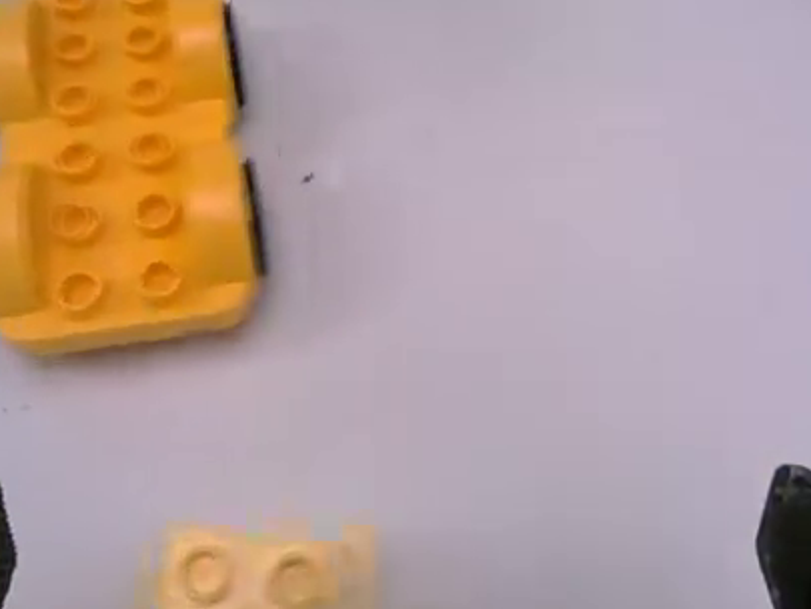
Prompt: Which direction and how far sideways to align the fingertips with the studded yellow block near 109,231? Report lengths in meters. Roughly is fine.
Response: left by 0.06

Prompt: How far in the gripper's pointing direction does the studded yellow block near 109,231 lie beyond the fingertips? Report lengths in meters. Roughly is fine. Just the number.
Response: 0.08

